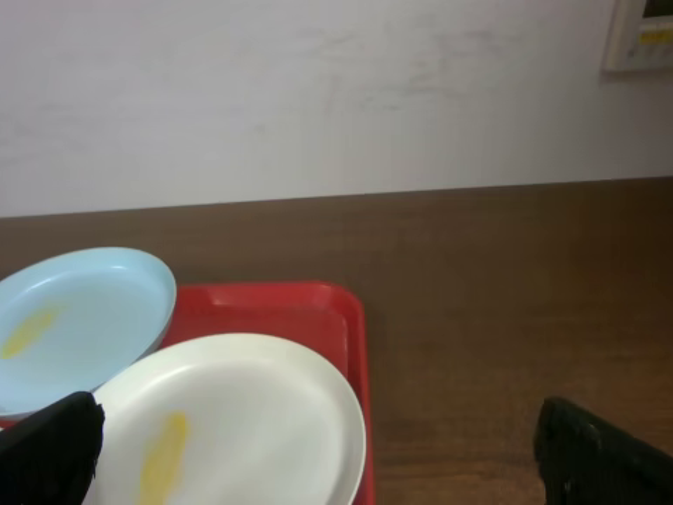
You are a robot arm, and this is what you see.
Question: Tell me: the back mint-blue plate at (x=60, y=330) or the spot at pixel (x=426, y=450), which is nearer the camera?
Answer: the spot at pixel (x=426, y=450)

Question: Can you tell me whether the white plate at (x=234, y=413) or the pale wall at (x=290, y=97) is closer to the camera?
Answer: the white plate

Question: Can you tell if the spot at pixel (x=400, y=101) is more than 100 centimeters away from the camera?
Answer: no

